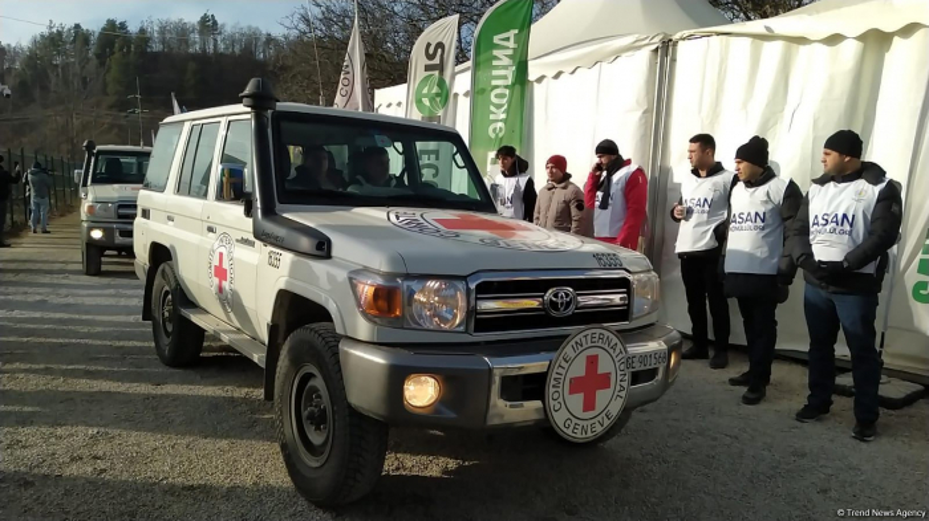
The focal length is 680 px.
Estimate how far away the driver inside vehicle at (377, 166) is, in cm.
412.5
